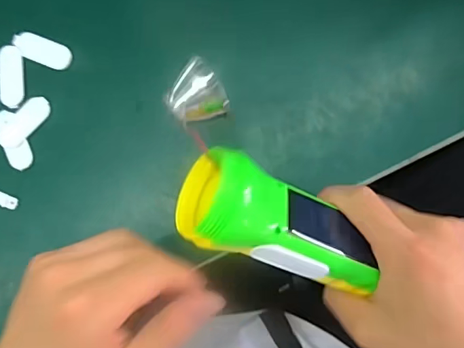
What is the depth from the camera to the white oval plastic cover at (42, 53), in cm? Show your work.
Edge pixels: (12, 39), (71, 62)
Physical size parallel to the image plane ~ 5.1 cm
Size in the image = sqrt((71 - 12)**2 + (62 - 39)**2) = 63 px
Focal length ~ 470 px
Distance from the camera = focal length * physical size / size in the image = 470 * 5.1 / 63 = 38.0 cm
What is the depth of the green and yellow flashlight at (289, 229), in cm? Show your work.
Edge pixels: (174, 212), (379, 273)
Physical size parallel to the image plane ~ 11.9 cm
Size in the image = sqrt((379 - 174)**2 + (273 - 212)**2) = 214 px
Distance from the camera = focal length * physical size / size in the image = 470 * 11.9 / 214 = 26.1 cm
